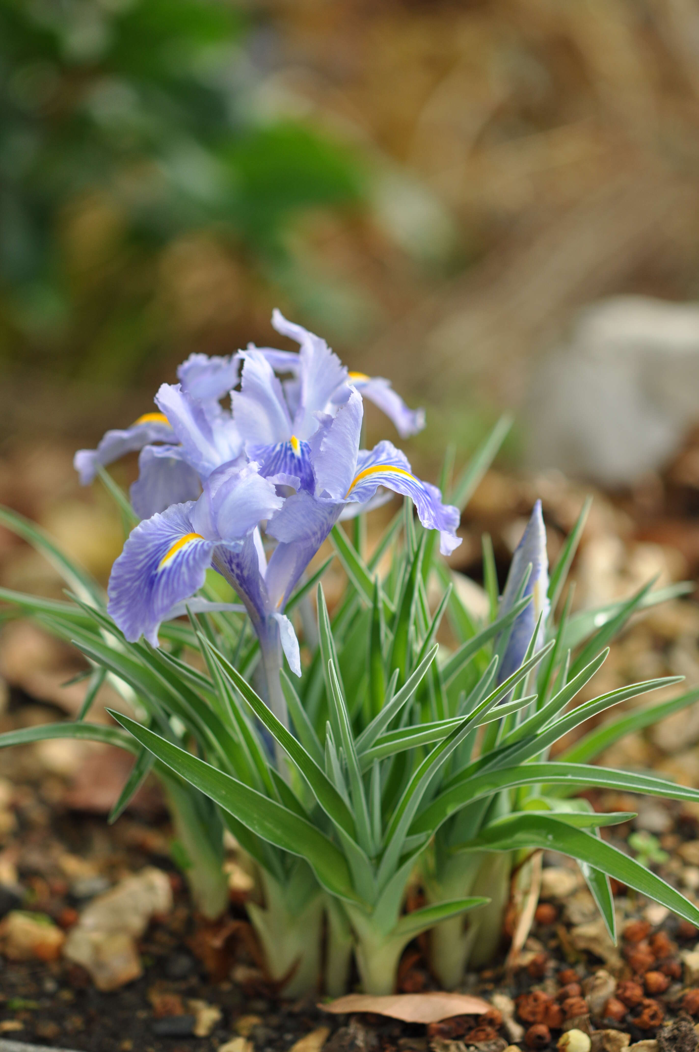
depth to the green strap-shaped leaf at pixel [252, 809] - 27 centimetres
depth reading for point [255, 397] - 27 centimetres
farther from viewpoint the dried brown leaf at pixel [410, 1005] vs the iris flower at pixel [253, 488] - The dried brown leaf
